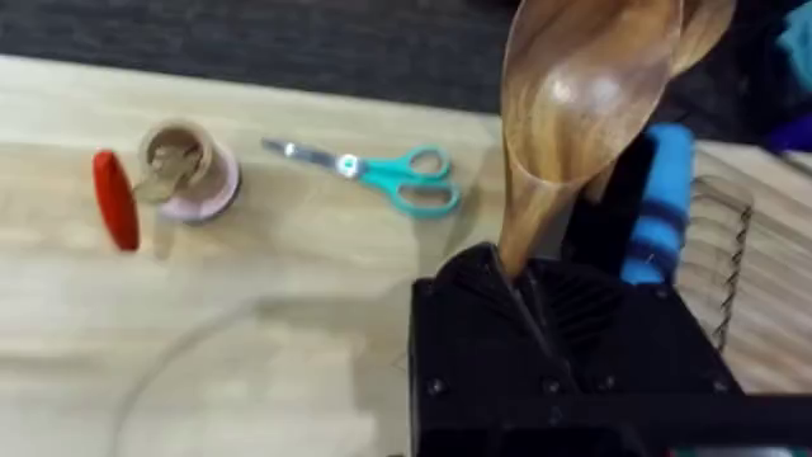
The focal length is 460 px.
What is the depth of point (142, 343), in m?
0.403
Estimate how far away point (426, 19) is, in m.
1.666
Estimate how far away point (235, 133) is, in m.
0.473
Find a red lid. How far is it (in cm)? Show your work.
Position in the image: (114, 191)
Edges: (103, 150), (128, 250)
Apparent span = √((128 − 103)² + (250 − 150)²) = 103 px
Actual span ≈ 7.4 cm
Depth = focal length × actual span ÷ apparent span = 460 × 7.4 ÷ 103 = 33.0 cm
